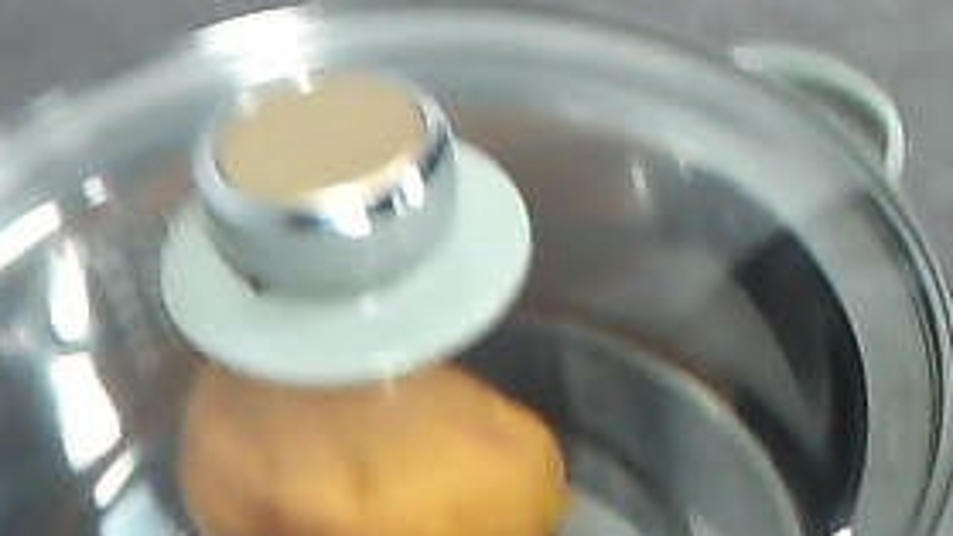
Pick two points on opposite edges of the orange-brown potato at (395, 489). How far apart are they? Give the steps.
Real size ≈ 8.5 cm
Opposite edges: (182, 489), (565, 489)
Size in the image = 565 - 182 = 383 px
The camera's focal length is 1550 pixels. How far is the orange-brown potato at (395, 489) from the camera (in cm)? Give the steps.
Depth = focal length * real size / size in the image = 1550 * 8.5 / 383 = 34.4 cm
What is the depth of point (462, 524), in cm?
33.9
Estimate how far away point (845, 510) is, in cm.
29.3
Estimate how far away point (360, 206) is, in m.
0.263
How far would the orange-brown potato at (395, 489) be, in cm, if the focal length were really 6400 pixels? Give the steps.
Depth = focal length * real size / size in the image = 6400 * 8.5 / 383 = 142.0 cm
